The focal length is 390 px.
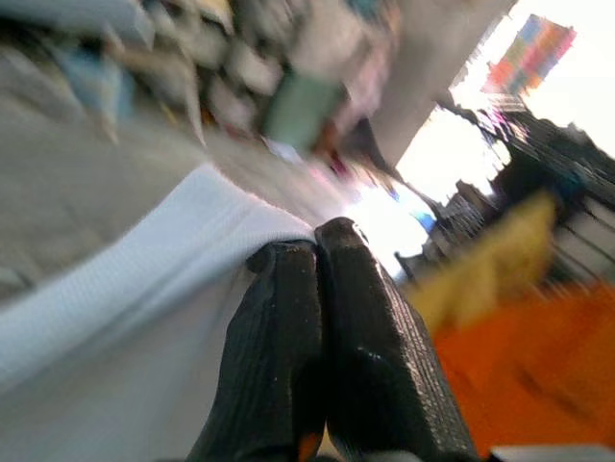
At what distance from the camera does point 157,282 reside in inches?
3.12

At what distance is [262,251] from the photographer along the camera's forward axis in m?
0.08

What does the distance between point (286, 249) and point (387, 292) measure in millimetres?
22

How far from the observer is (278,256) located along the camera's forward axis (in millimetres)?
74

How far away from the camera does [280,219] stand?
0.08m

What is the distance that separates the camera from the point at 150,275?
0.08 metres

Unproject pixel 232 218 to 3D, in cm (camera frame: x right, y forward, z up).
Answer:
(-1.7, 8.6, 0.2)

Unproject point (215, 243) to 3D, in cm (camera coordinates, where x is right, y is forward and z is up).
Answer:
(-2.0, 8.2, -0.3)

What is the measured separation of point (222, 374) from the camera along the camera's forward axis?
0.06 m

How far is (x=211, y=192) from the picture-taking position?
3.66 inches

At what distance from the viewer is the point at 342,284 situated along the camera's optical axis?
6.6cm

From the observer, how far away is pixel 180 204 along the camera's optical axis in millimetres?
92

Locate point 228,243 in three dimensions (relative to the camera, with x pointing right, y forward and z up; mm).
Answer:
(-17, 82, -3)
